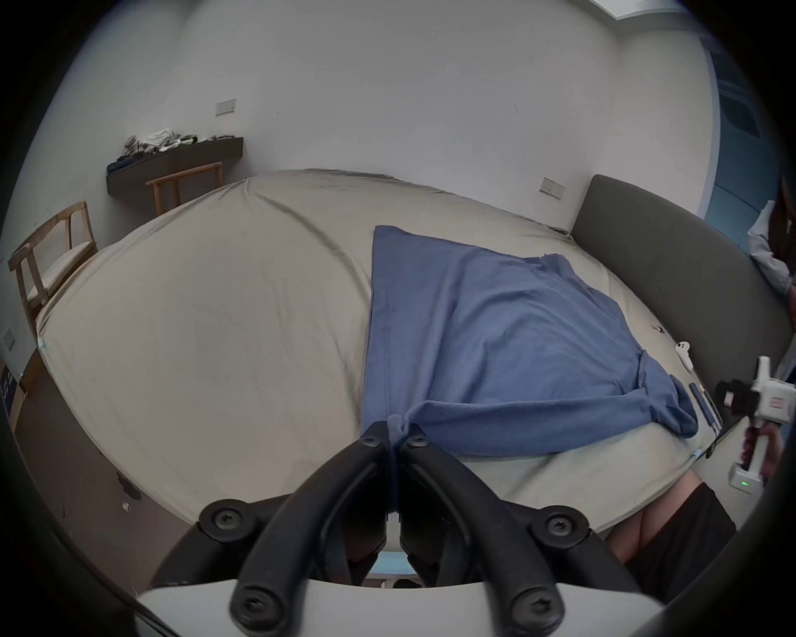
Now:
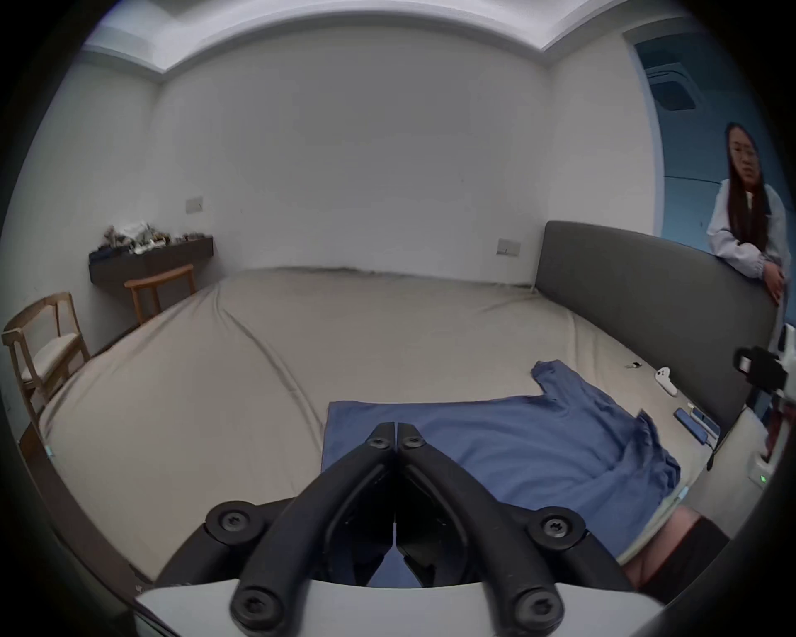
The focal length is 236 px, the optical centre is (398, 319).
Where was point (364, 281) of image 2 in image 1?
[403, 187]
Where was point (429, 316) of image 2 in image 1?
[473, 224]
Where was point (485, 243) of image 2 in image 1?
[529, 178]
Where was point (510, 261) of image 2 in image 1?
[552, 202]
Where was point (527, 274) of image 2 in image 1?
[566, 221]
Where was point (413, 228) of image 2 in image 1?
[459, 147]
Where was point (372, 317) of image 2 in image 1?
[415, 212]
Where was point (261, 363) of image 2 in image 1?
[298, 229]
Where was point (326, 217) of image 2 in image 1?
[369, 123]
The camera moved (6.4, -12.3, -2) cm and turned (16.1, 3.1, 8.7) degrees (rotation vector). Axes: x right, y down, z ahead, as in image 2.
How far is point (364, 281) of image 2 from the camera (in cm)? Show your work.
Match in image 1: (403, 187)
Lens distortion: too large to triangulate
Depth: about 115.0 cm
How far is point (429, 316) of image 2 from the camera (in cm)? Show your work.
Match in image 1: (473, 224)
Lens distortion: too large to triangulate
Depth: about 80.7 cm
